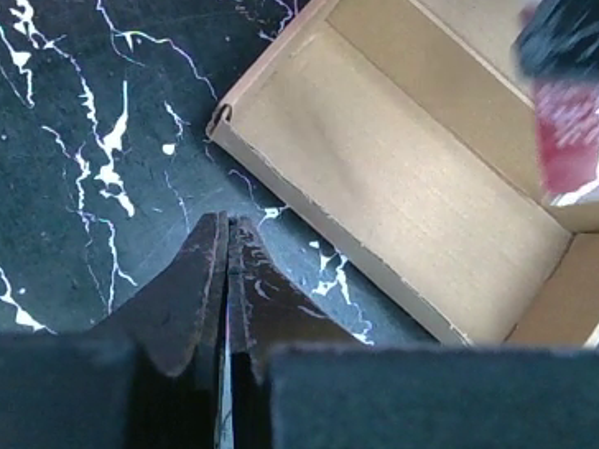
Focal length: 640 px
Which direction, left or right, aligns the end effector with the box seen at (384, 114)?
right

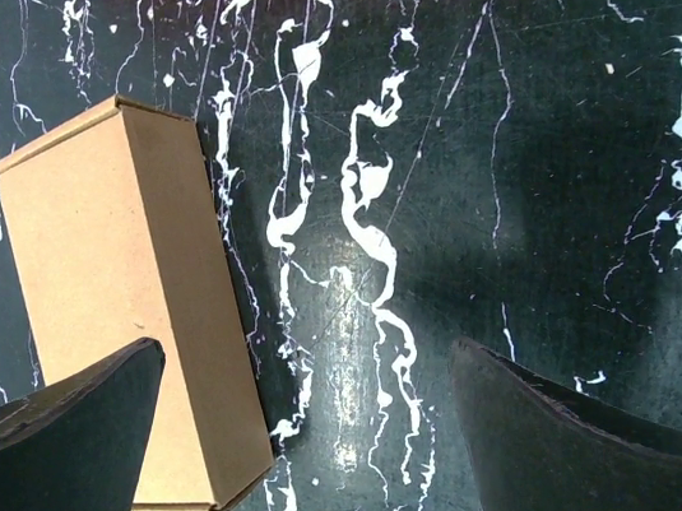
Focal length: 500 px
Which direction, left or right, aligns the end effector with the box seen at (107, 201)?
left

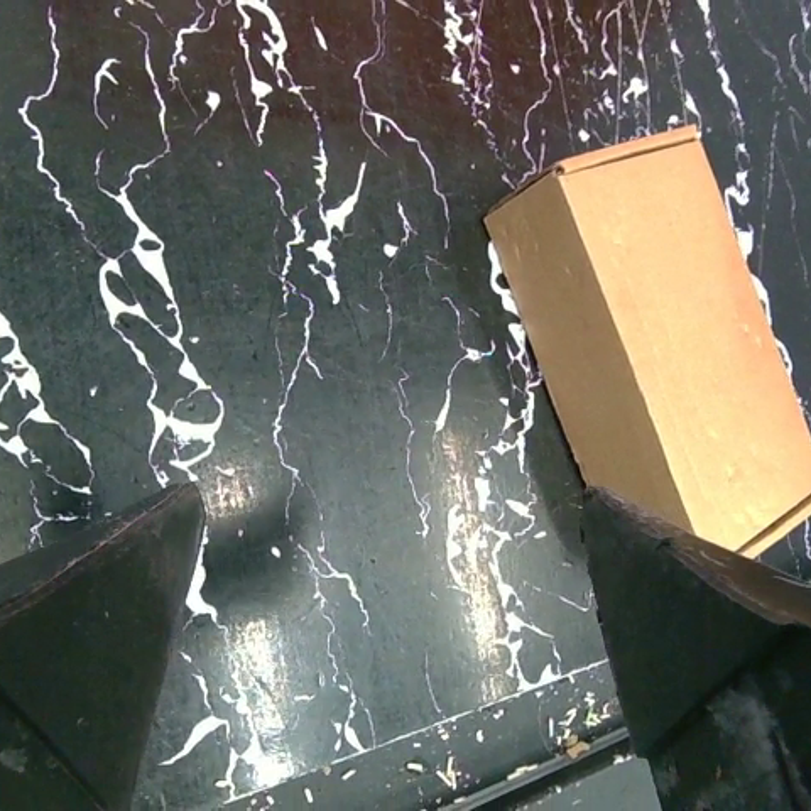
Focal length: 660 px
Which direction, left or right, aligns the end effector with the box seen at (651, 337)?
right

